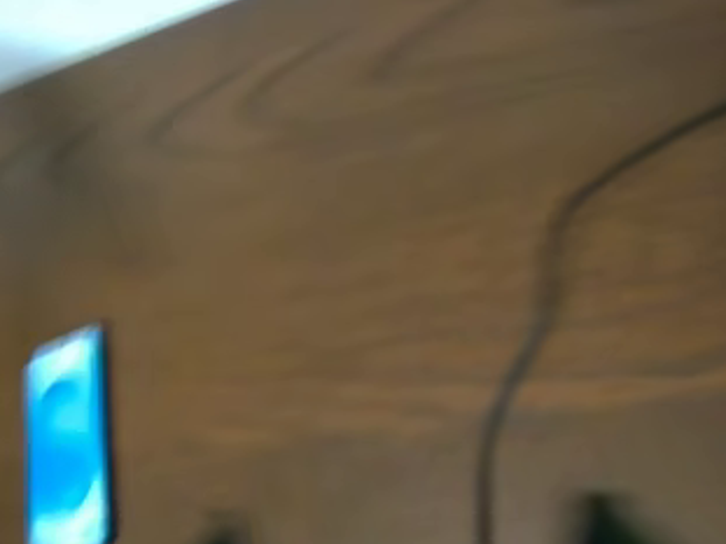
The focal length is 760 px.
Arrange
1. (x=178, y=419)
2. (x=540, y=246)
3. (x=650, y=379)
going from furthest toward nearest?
(x=178, y=419), (x=540, y=246), (x=650, y=379)

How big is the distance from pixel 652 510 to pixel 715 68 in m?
0.239

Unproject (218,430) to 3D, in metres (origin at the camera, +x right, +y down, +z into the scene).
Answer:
(-0.093, 0.103, 0.493)

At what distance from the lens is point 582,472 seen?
380mm

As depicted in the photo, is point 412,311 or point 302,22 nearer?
point 412,311

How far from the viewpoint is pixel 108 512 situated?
0.509 m

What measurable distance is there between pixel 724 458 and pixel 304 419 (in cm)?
23.8

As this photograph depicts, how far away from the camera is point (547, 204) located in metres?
0.434

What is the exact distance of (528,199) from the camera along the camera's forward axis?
440 millimetres

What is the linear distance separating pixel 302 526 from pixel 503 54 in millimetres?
315

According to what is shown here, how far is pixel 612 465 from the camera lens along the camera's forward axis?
0.374 m

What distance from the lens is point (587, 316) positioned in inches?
15.87

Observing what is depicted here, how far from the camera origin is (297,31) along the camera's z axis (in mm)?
568

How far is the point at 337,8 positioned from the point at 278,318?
232mm

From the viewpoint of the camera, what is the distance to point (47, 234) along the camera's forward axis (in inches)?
24.81

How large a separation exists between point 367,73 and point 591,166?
0.177 meters

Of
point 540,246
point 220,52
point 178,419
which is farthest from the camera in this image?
point 220,52

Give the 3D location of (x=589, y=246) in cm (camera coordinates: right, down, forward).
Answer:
(12.5, -1.4, 41.5)

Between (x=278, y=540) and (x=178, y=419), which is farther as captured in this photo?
(x=178, y=419)

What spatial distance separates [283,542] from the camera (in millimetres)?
447

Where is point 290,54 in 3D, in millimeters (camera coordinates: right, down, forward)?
(-52, -159, 563)

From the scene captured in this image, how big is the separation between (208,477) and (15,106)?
0.419m

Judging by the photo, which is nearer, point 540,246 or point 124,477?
point 540,246
